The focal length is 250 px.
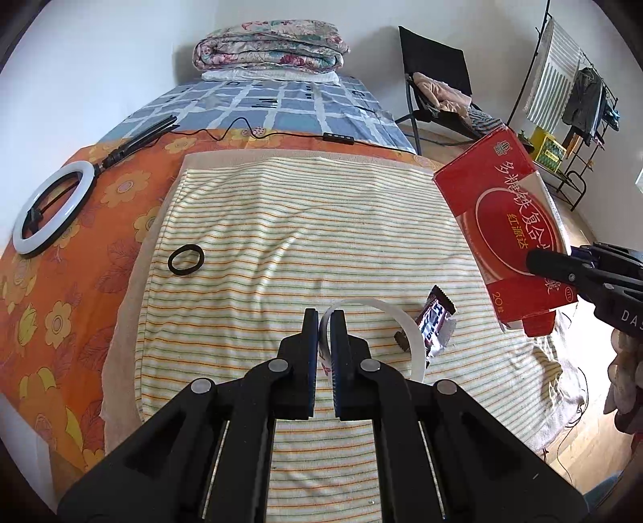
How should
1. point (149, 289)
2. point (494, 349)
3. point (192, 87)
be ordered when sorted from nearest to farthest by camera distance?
point (149, 289), point (494, 349), point (192, 87)

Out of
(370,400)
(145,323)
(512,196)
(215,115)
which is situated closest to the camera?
(370,400)

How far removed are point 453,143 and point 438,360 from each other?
5.732 ft

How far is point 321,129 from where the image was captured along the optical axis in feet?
1.893

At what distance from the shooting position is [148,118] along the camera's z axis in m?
0.565

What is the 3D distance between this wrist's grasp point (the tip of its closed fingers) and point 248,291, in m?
0.120

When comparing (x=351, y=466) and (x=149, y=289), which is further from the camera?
(x=149, y=289)

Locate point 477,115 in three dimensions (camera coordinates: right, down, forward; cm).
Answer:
(74.6, -66.4, 88.5)

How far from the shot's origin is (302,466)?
141 millimetres

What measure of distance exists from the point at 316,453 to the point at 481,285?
0.283 m

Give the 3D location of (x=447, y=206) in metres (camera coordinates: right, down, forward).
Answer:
(0.212, -0.080, 0.377)

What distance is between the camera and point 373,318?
23.4 cm

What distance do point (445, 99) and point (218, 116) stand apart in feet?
3.591

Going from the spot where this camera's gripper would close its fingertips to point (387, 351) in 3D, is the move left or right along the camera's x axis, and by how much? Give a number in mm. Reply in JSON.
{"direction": "right", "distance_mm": 61}

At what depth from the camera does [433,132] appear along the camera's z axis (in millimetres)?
1510

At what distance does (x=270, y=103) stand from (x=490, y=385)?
87.2cm

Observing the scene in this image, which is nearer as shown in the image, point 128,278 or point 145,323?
point 145,323

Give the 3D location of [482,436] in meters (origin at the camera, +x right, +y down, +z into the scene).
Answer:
(0.044, 0.050, 0.043)

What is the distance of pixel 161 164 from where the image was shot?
1.196ft

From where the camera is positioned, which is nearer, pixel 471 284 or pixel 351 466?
pixel 351 466

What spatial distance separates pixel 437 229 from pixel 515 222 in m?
0.205

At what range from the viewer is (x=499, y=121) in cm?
72.8

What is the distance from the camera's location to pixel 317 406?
17.4 cm

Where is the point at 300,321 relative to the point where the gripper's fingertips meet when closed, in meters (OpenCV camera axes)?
(-0.020, 0.027, 0.091)

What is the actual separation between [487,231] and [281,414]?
174 mm

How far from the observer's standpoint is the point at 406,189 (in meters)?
0.385

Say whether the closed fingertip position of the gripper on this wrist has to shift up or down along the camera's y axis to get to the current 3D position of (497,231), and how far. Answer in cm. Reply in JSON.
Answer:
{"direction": "up", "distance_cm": 5.1}
